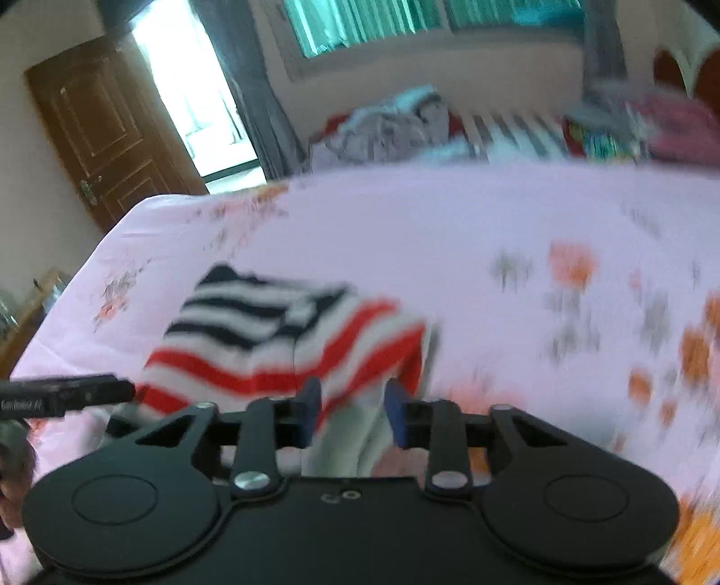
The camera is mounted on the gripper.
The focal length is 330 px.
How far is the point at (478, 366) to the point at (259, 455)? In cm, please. 20cm
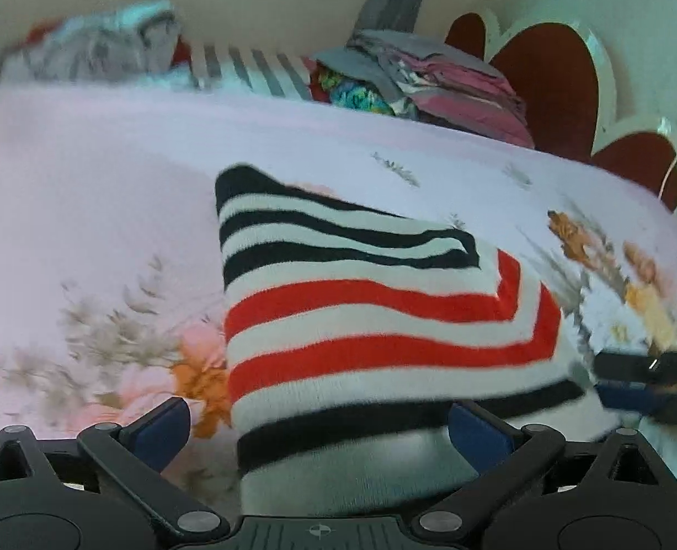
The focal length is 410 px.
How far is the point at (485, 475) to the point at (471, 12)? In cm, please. 206cm
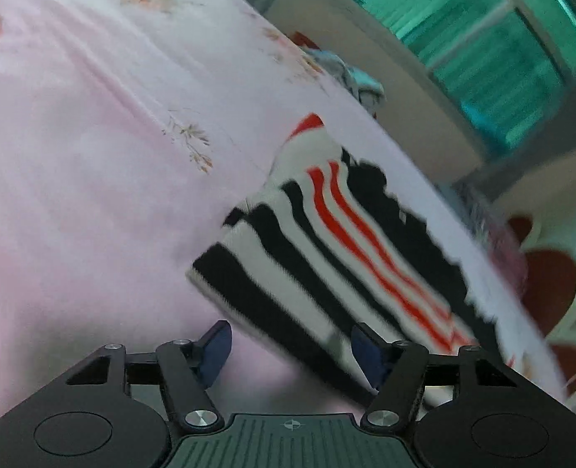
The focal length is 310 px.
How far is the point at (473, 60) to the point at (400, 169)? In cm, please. 181cm
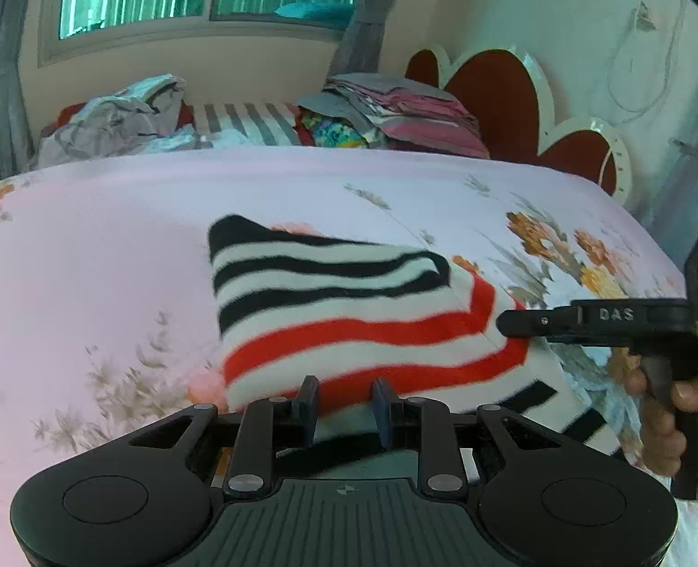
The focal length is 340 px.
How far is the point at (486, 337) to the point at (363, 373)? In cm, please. 10cm
